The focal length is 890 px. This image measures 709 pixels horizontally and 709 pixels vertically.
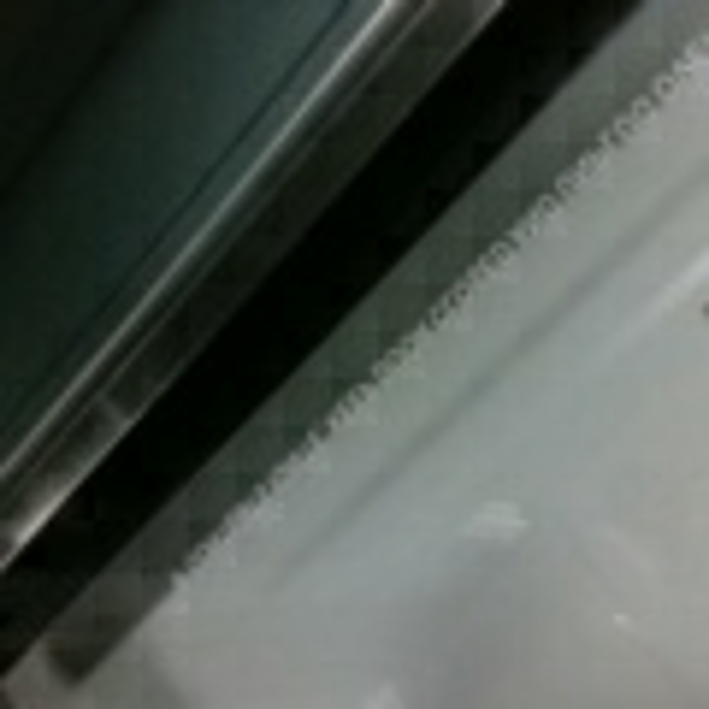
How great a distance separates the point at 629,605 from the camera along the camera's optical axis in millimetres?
161

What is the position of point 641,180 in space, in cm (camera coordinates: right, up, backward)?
(4.5, 3.6, -15.9)

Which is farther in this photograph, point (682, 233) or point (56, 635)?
point (56, 635)

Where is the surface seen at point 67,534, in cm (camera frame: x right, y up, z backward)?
(-7.0, -3.4, -20.0)

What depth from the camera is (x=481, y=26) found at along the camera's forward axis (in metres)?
0.148

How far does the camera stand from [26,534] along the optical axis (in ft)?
0.654

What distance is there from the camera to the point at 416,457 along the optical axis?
179 millimetres

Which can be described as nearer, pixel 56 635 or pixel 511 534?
pixel 511 534

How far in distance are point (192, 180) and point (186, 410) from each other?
4.5 centimetres

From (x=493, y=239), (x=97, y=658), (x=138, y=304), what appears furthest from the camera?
(x=97, y=658)

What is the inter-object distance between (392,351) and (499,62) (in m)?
0.051

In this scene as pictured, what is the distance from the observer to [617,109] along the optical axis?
0.437 feet

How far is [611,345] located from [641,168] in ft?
0.103

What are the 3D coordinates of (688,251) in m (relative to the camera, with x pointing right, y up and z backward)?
(0.053, 0.023, -0.155)

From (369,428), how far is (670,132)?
0.260ft

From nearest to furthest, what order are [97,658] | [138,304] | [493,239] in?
1. [493,239]
2. [138,304]
3. [97,658]

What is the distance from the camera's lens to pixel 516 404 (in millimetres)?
170

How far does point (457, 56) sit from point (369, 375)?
0.055 metres

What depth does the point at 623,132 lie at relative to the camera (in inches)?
5.19

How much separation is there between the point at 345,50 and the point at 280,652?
0.123 meters

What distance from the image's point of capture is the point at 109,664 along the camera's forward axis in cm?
21.6

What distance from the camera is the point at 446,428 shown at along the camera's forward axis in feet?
0.578
